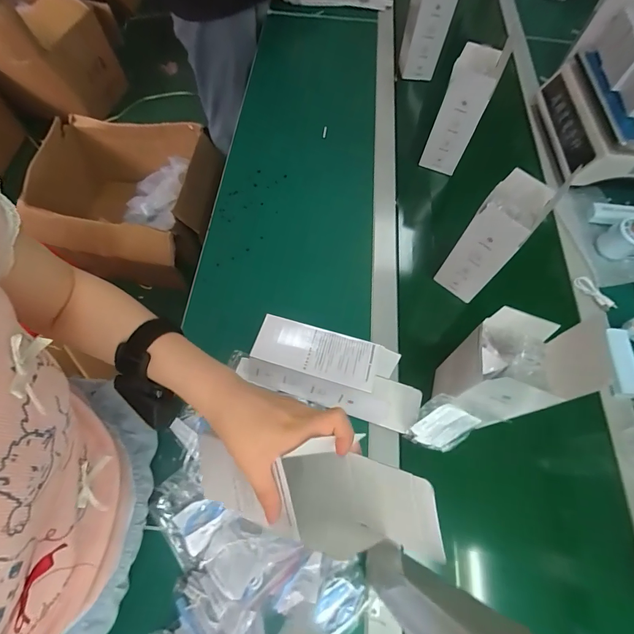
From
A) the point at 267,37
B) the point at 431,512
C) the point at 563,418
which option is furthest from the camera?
the point at 267,37

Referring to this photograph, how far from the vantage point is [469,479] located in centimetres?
64.9

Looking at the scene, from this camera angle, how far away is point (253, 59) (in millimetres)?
907

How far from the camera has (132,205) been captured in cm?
140.8

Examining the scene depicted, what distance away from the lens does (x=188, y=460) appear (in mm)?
469

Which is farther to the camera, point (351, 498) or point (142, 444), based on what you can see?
point (142, 444)

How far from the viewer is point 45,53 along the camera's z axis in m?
1.460

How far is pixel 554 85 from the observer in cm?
80.7

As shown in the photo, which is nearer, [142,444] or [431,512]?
[431,512]

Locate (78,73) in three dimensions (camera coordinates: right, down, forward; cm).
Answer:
(-101.0, -103.0, 151.9)

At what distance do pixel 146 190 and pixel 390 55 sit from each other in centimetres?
109.0

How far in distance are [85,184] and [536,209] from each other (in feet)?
5.596

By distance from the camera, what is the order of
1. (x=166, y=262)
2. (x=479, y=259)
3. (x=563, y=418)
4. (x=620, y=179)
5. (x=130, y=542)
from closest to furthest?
(x=130, y=542), (x=479, y=259), (x=563, y=418), (x=620, y=179), (x=166, y=262)

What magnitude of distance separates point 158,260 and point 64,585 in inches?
43.86

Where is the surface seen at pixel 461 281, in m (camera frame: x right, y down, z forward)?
(0.232, -0.057, 0.577)

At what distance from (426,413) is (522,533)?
30.7 cm

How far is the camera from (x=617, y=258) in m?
0.642

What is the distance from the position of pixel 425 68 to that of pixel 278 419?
3.049 feet

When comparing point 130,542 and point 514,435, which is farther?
point 514,435

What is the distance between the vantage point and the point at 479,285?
0.555 metres

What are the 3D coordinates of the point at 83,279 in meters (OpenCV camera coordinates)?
(-0.212, -0.034, 0.325)

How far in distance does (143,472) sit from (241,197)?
1.612ft

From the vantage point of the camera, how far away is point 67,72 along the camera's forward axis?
1.488 metres
